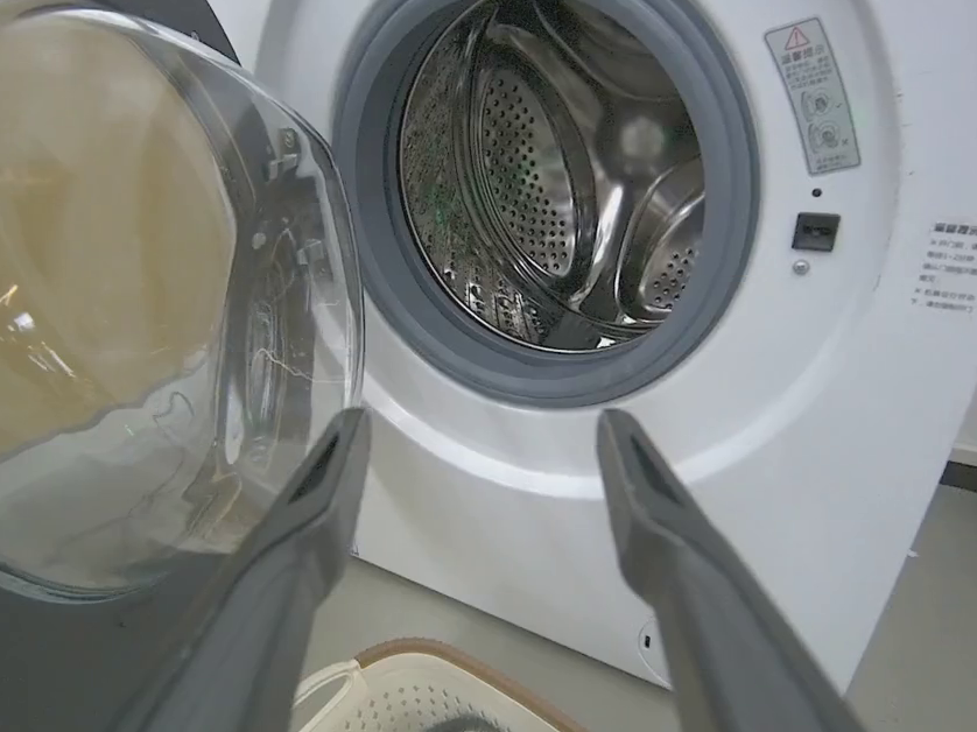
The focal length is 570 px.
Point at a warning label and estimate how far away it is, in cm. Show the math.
Pixel: (813, 94)
Opposite edges: (792, 24), (839, 169)
Span in pixels = √((839 - 792)² + (169 - 24)²) = 152 px
True span ≈ 8.0 cm
Distance = focal length · true span / span in pixels = 570 · 8.0 / 152 = 30.0 cm
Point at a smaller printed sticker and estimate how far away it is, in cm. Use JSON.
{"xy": [953, 265], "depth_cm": 29.0}
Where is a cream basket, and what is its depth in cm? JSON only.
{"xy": [448, 659], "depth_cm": 47.2}
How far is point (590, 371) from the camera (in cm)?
45.6
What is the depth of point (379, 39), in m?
0.411
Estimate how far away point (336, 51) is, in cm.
43.6
